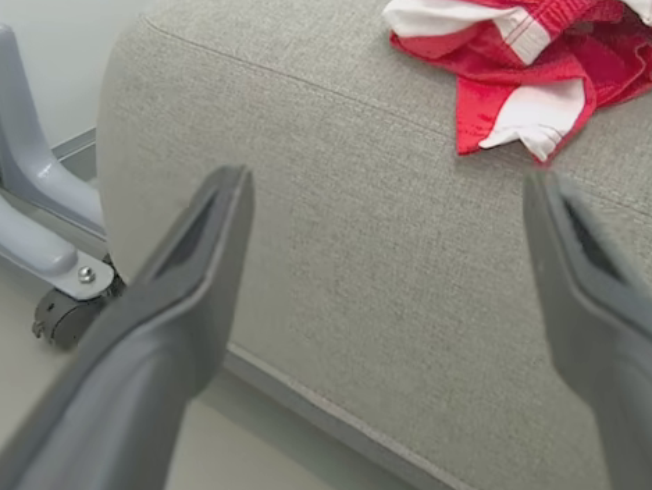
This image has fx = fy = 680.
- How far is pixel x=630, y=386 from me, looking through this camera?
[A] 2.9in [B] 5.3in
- A
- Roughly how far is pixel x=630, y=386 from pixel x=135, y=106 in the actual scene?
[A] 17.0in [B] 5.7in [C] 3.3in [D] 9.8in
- A
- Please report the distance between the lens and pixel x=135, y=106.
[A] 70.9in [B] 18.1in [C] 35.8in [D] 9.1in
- B
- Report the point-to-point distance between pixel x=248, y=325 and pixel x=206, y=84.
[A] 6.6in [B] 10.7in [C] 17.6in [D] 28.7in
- A
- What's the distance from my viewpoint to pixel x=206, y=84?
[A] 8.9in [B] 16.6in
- B
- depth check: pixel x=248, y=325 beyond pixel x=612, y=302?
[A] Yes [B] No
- A
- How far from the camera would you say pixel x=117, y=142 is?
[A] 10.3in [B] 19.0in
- B
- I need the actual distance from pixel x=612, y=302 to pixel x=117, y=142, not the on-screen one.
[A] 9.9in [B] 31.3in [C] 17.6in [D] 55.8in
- C
